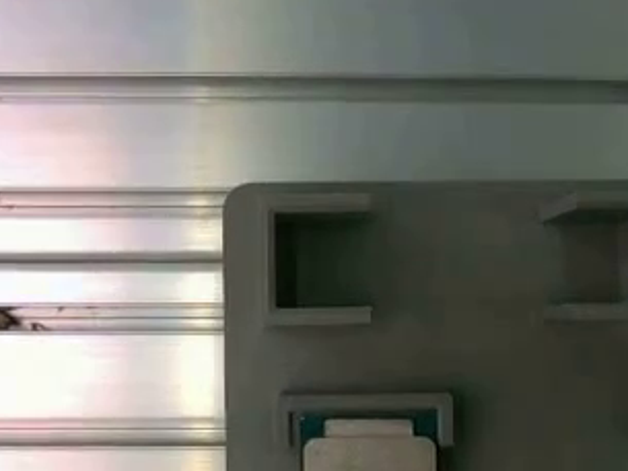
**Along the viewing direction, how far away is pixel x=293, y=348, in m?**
0.273

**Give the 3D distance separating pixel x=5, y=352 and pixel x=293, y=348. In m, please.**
0.099

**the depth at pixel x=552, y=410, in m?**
0.271

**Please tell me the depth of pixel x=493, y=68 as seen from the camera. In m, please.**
0.285

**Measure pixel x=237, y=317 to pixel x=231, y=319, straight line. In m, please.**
0.002

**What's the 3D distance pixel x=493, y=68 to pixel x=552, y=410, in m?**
0.120

